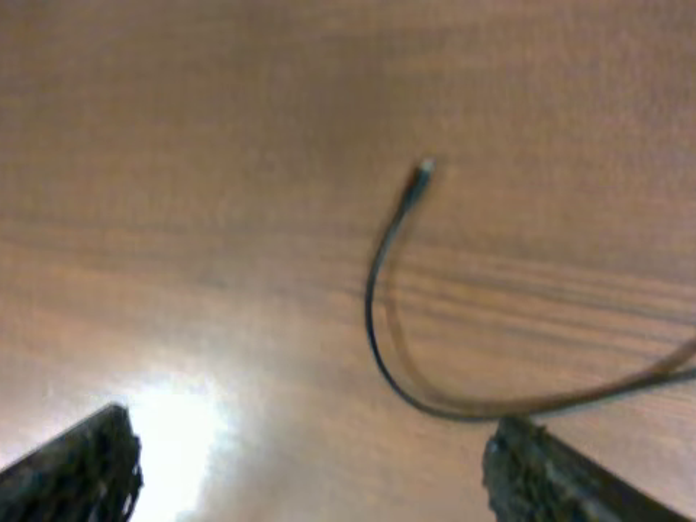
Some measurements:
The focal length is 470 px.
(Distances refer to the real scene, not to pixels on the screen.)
How far is the spot at pixel 315,71 from the spot at pixel 432,224? No need to be exact. Reply in plain English.
The estimated distance from the spot at pixel 432,224 to the spot at pixel 315,71 is 13 cm.
How far is the spot at pixel 611,290 from the spot at pixel 477,382? No need to be exact. Reply in plain English.
The estimated distance from the spot at pixel 477,382 to the spot at pixel 611,290 is 8 cm.
How far is the spot at pixel 499,35 from the spot at pixel 234,224? No need to be exact. Reply in plain English.
The estimated distance from the spot at pixel 234,224 to the spot at pixel 499,35 is 20 cm.
